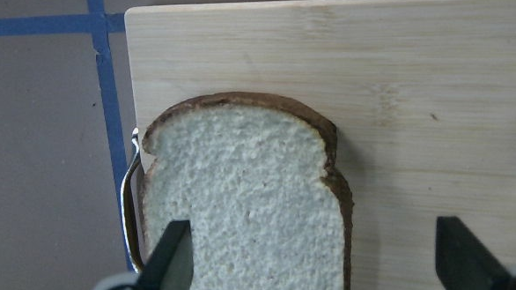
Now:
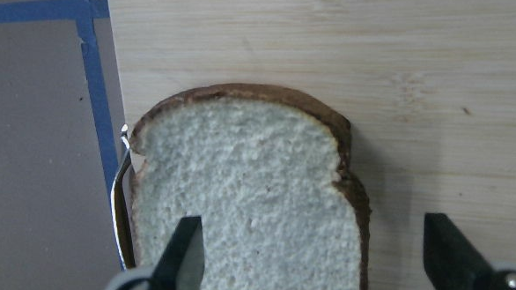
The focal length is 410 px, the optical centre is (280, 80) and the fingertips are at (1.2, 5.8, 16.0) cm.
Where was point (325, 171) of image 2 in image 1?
[314, 168]
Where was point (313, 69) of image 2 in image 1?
[304, 80]
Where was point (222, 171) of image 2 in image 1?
[224, 169]
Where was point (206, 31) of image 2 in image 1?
[212, 45]
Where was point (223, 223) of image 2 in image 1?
[224, 215]
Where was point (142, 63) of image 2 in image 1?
[154, 74]
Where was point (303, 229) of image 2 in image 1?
[295, 219]
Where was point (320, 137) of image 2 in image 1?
[310, 139]
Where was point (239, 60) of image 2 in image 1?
[240, 71]
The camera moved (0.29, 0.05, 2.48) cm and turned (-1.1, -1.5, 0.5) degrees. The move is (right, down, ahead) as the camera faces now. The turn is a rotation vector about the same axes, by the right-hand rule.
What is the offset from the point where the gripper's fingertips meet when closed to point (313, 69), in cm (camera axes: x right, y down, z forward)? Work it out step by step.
Match in image 1: (304, 80)
Lens distortion: small
Without the rotation = (304, 80) rotated by (1.1, 1.5, -0.5) degrees = (315, 72)
Shift in y = 72 - 69 = 3 px, too small to triangulate
Estimated depth ~ 15.9 cm
Right of the camera = (x - centre x) * depth / focal length = (313 - 280) * 15.9 / 410 = 1.3 cm
Down from the camera = (y - centre y) * depth / focal length = (69 - 80) * 15.9 / 410 = -0.4 cm
Offset = (right, down, depth) - fingertips = (1.3, -0.4, 15.9) - (1.2, 5.8, 16.0) = (0.1, -6.2, -0.1) cm
Would the fingertips close on that exact spot? no
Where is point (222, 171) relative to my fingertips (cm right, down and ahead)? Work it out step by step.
Match in image 1: (224, 169)
Lens distortion: small
Without the rotation = (224, 169) rotated by (1.1, 1.5, -0.5) degrees = (236, 161)
Shift in x = 236 - 222 = 14 px
Pixels from centre = 236 - 280 = -44 px
Depth = (focal length * move right - pixels from centre * move ahead) / shift = (410 * 0.29 - (-44) * 2.48) / 14 = (118.9 - (-109.12)) / 14 = 228.02 / 14 = 16.3 cm
Right of the camera = (x - centre x) * depth / focal length = (222 - 280) * 16.3 / 410 = -2.3 cm
Down from the camera = (y - centre y) * depth / focal length = (171 - 80) * 16.3 / 410 = 3.6 cm
Offset = (right, down, depth) - fingertips = (-2.3, 3.6, 16.3) - (1.2, 5.8, 16.0) = (-3.5, -2.2, 0.3) cm
Would the fingertips close on that exact spot? no
